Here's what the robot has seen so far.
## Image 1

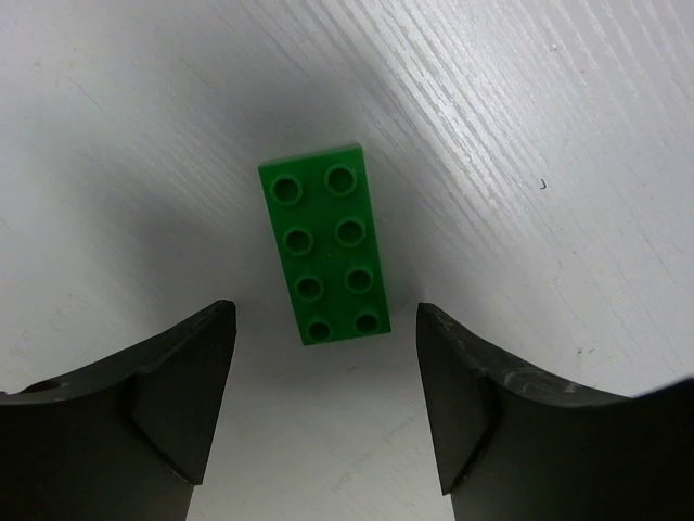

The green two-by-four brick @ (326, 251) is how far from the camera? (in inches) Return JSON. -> {"result_in": 5.2}
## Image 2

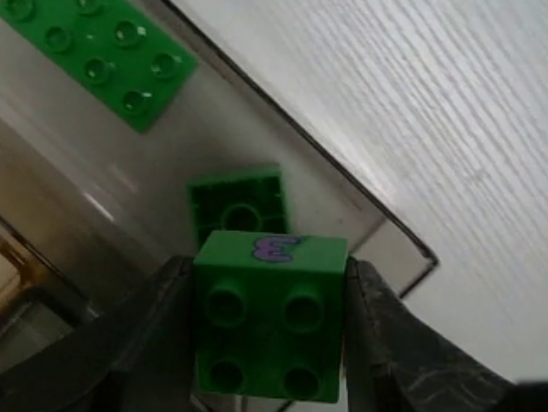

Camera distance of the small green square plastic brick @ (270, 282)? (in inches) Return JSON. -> {"result_in": 5.4}
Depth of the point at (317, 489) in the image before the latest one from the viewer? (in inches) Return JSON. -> {"result_in": 7.4}
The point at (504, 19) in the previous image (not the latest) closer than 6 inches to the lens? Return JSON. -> {"result": true}
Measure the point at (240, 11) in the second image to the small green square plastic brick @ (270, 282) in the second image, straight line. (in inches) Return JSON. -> {"result_in": 5.0}
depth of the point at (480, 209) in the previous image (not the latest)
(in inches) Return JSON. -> {"result_in": 5.5}
